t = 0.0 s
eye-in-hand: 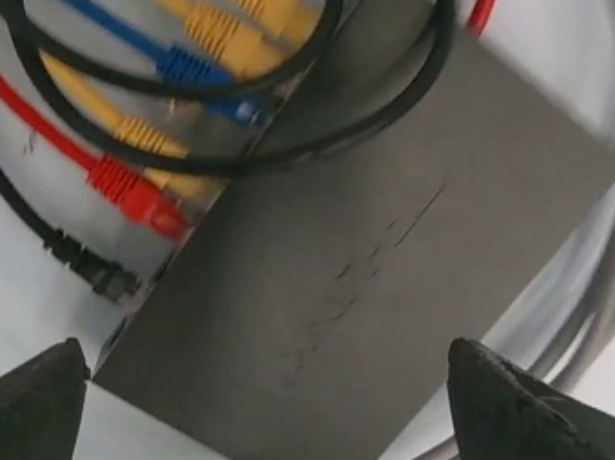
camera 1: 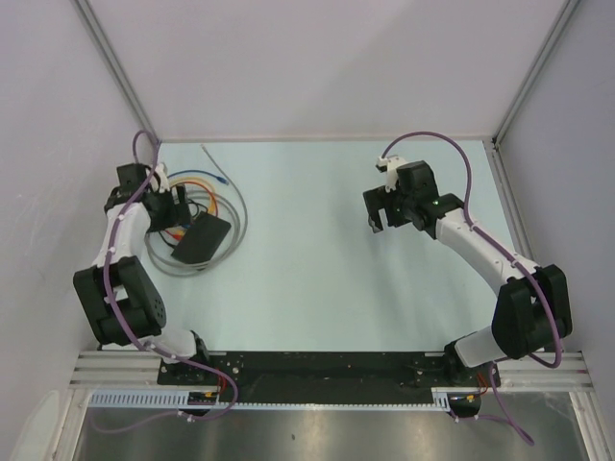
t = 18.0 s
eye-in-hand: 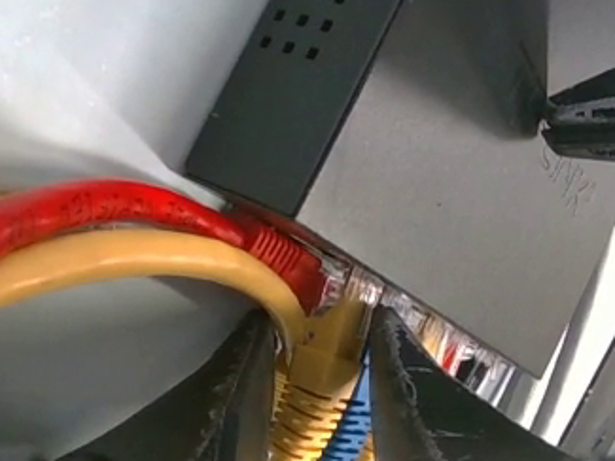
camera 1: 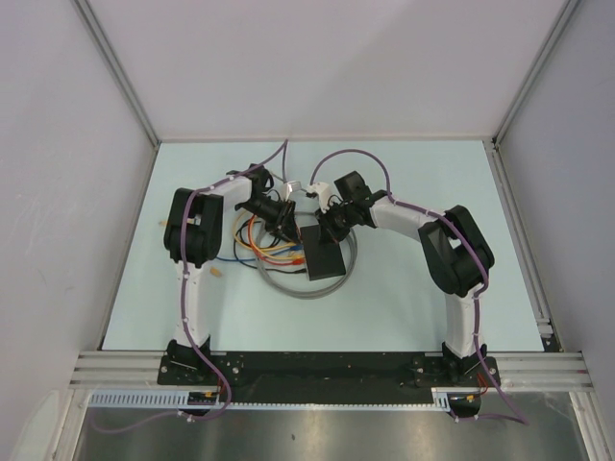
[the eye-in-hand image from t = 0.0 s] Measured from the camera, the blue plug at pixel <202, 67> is 22.4 centimetres away.
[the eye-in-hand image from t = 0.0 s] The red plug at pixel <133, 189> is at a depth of 22.4 centimetres.
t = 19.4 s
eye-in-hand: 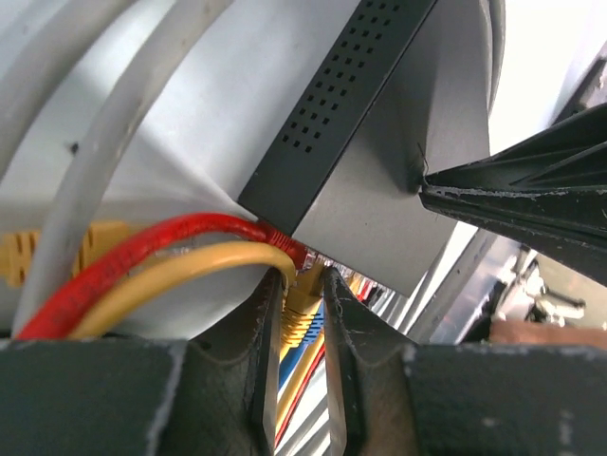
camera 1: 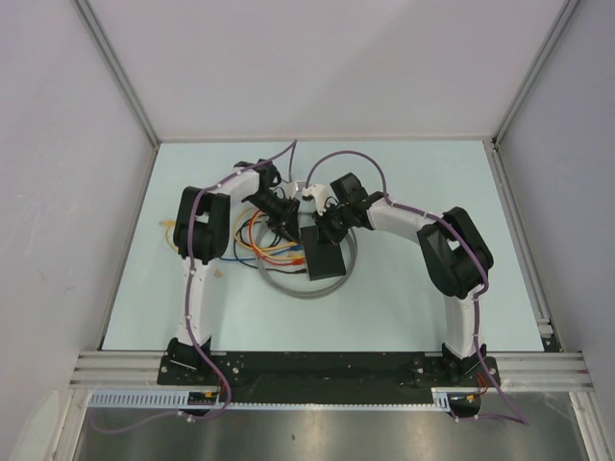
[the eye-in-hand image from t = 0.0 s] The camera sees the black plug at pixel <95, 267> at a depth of 23.2 centimetres.
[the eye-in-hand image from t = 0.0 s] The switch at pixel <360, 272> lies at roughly 22.9 centimetres from the camera.
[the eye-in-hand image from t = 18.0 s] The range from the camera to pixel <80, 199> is 9.0 centimetres.
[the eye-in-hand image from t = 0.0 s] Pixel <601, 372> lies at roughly 28.4 centimetres from the camera.
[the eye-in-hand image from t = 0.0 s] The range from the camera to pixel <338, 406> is 24.2 centimetres.
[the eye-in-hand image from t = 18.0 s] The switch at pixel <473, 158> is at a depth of 14.5 centimetres.
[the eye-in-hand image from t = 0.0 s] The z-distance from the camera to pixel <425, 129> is 22.0 centimetres.
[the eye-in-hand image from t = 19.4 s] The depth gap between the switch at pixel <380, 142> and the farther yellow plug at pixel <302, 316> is 2.1 centimetres.
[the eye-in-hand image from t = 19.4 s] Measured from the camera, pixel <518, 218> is 13.0 centimetres away.
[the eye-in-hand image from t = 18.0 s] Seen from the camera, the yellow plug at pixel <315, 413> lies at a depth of 13.9 centimetres.
